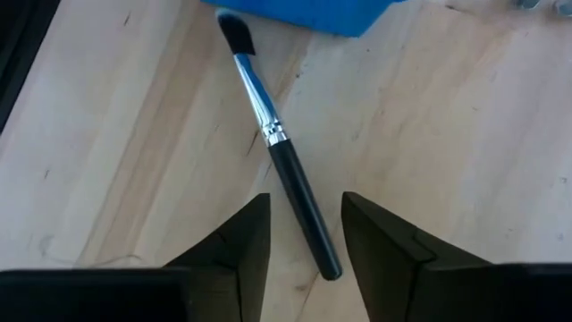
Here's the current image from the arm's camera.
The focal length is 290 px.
Guess how far the table seen at (108,134) is from the lens. Tell me briefly.
Roughly 15.1 cm from the viewpoint.

So how far away from us is the blue basket seen at (304,13) in this picture? Answer in a sentence.
It's about 13.3 cm away.

Is the brush seen at (278,142) less than 20 cm out from the lens? Reply YES or NO.
YES.

Less than 10 cm between the lens and pixel (26,141)? Reply YES or NO.
NO.

How far back from the lens is pixel (29,178)? Answer in a sentence.
Its depth is about 15.3 cm.

i need the depth for pixel (34,260)
Tell me briefly.
Somewhere near 14.9 cm.

Guess how far pixel (198,91) is from the lens. Tell me briefly.
Estimated at 14.9 cm.

